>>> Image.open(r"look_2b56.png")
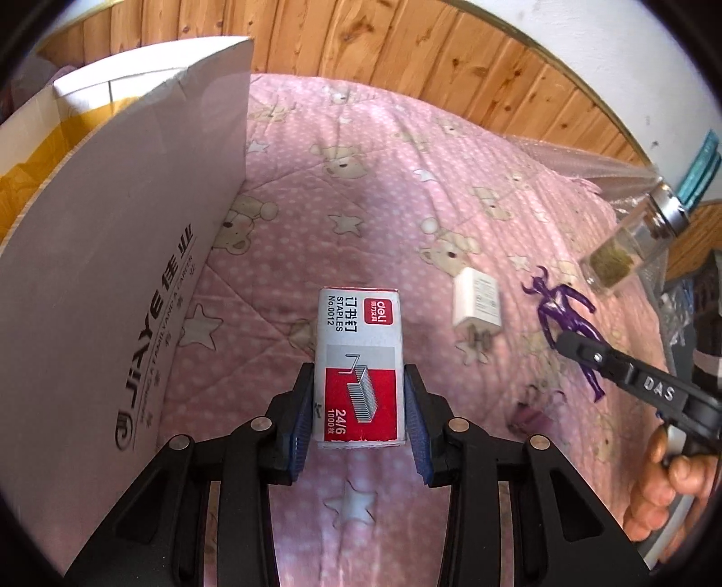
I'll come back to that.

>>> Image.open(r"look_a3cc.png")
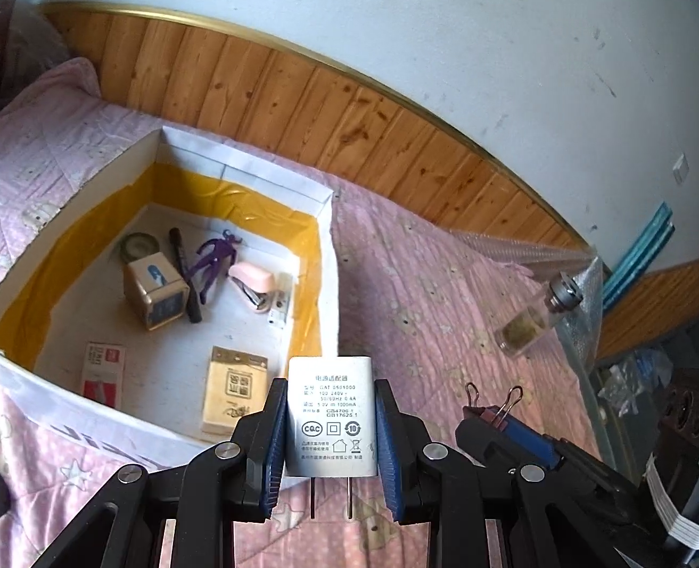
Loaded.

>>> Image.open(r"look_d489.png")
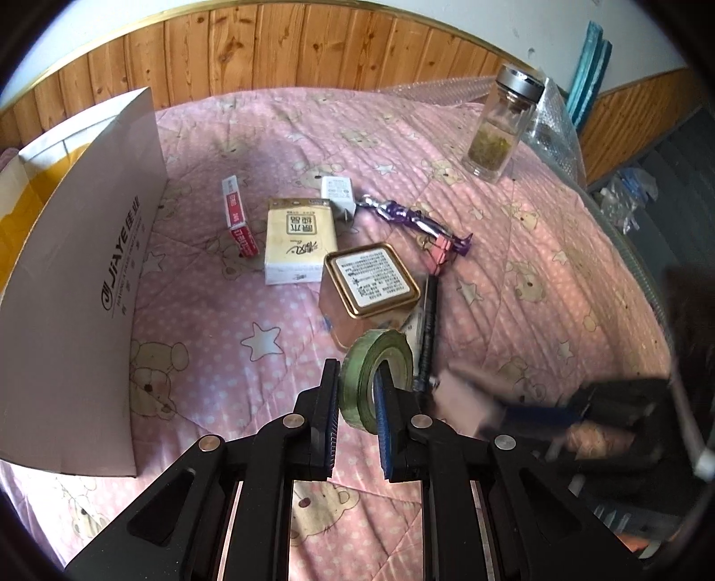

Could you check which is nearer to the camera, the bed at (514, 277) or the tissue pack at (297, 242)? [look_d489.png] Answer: That's the tissue pack.
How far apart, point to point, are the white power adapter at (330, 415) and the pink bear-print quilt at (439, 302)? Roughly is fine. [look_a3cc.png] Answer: My estimate is 49 cm.
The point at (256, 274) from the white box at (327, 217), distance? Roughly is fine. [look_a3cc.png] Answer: I get 10 cm.
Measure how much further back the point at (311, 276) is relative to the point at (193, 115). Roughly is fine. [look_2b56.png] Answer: 9 cm more distance.
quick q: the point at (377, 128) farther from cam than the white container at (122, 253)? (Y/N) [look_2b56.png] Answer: Y.
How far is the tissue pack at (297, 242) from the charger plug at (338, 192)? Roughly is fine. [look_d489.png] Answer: ~8 cm
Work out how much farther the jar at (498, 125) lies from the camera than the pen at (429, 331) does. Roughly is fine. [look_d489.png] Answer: 11 cm, approximately.
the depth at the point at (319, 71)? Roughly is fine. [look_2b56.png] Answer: Approximately 35 cm.
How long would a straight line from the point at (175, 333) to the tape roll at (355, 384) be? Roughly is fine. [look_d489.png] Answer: Around 14 cm.
